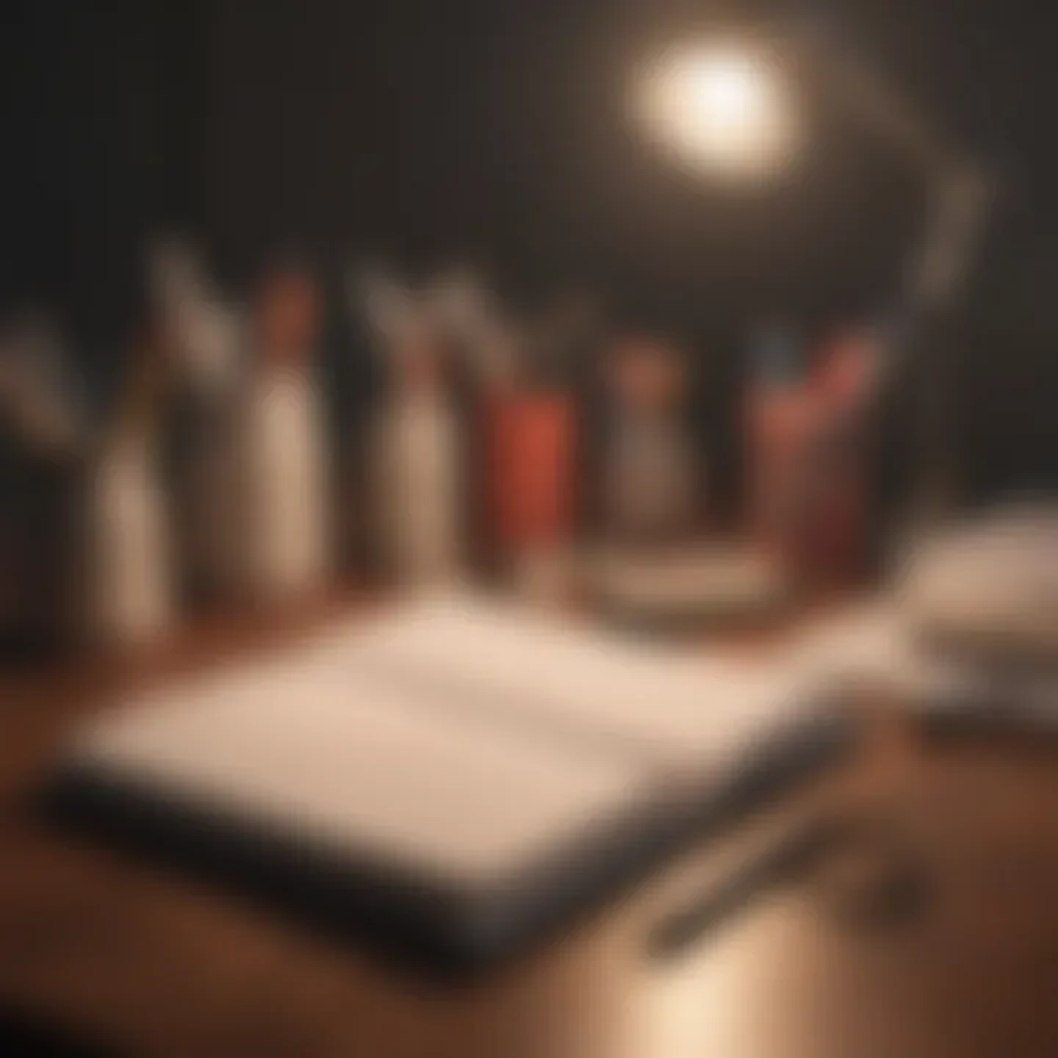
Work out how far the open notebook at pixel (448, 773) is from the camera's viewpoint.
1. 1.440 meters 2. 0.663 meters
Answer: 1
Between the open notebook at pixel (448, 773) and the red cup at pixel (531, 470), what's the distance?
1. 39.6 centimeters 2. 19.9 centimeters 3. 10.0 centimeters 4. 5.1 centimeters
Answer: 1
